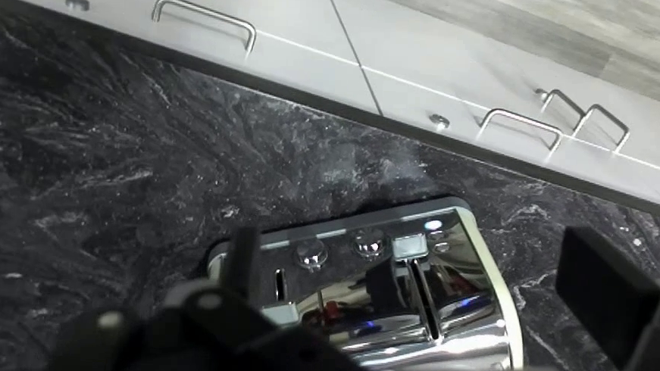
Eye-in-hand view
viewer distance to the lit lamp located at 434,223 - 55.0cm.
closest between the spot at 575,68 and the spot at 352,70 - The spot at 352,70.
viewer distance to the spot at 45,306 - 59.7cm.
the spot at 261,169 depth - 53.0cm.
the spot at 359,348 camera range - 49.1cm.
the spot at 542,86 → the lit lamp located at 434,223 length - 64.1cm.
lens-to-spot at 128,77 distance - 46.8cm.
